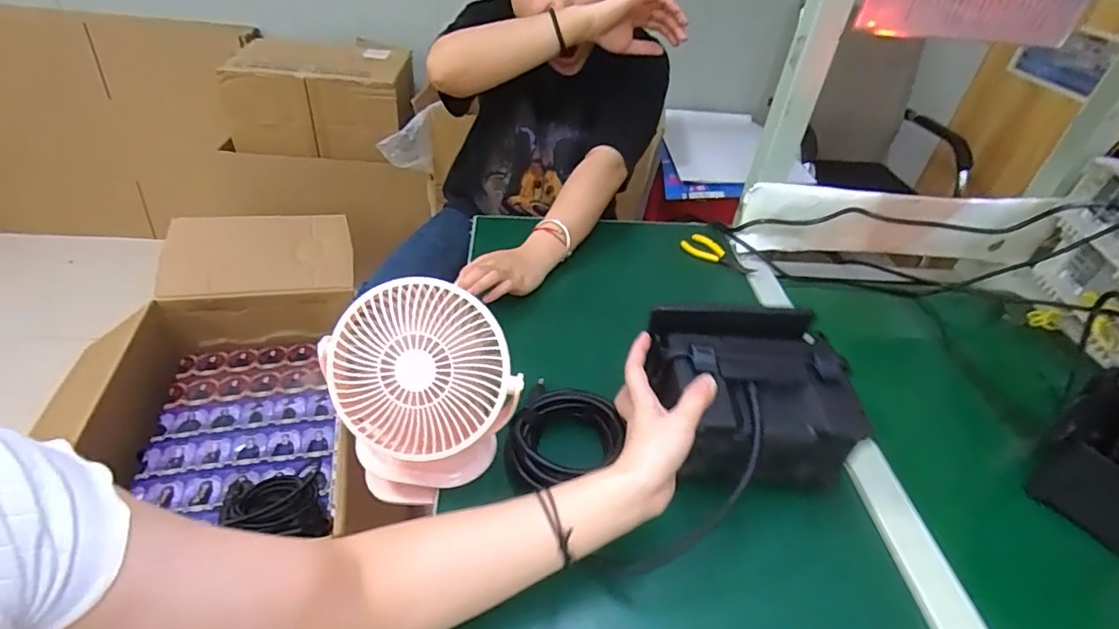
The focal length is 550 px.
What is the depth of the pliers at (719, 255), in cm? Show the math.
Opposite edges: (679, 241), (754, 271)
True size across the line of sight ≈ 12.1 cm
Size in the image = √((754 - 679)² + (271 - 241)²) = 81 px
Distance = focal length · true size / size in the image = 550 · 12.1 / 81 = 82.2 cm
